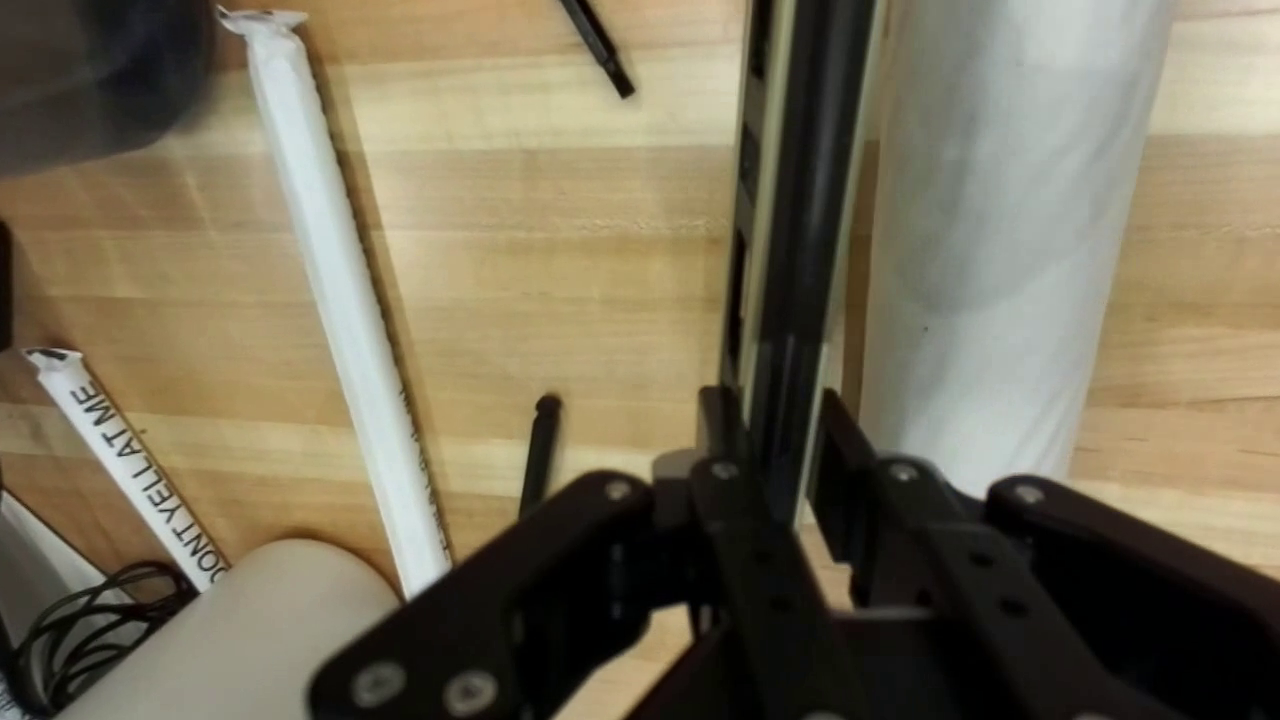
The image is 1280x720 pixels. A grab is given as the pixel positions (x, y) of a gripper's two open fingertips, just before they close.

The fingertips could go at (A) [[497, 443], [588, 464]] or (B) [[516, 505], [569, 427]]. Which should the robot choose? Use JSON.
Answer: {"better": "A", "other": "slips"}

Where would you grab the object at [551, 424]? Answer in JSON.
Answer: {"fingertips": [[505, 433], [583, 456]]}

